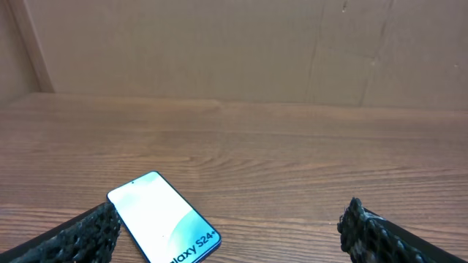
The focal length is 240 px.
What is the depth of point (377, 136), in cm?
48.1
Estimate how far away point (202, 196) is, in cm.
32.8
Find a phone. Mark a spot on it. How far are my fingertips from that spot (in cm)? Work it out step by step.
Where the fingertips would meet: at (232, 216), depth ≈ 9.5 cm
Phone: at (176, 237), depth ≈ 26.0 cm
Ahead = object depth − fingertip depth = 26.0 − 9.5 = 16.5 cm
Right of the fingertips ≈ -6.3 cm
Down from the fingertips ≈ 8.3 cm
Total distance = √(ahead² + right² + down²) = √(16.5² + (-6.3)² + 8.3²) = 19.5 cm
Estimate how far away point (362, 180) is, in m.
0.365
